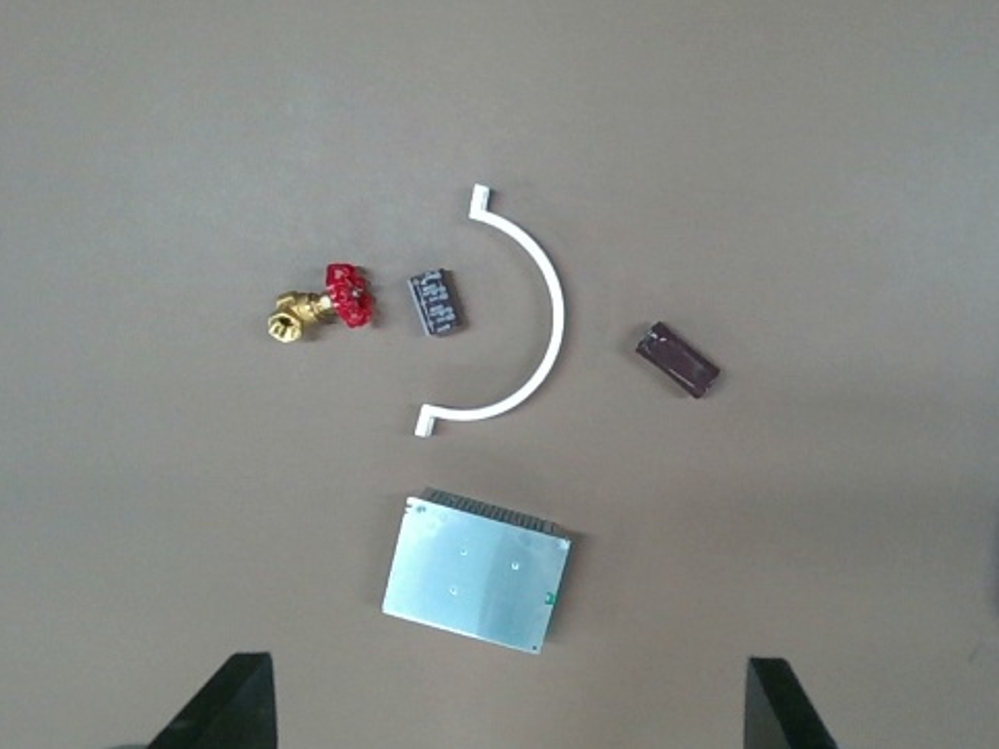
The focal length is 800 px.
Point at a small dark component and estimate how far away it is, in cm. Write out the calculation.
Pixel: (661, 347)
Endpoints: (646, 335), (710, 384)
Apparent size = √((710 - 646)² + (384 - 335)²) = 81 px
Physical size ≈ 6.1 cm
Distance = focal length · physical size / apparent size = 800 · 6.1 / 81 = 60.2 cm
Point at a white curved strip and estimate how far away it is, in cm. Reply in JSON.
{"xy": [481, 213], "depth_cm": 60.3}
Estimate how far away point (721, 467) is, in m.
0.639
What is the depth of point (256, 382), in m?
0.648
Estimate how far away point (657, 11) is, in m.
0.594
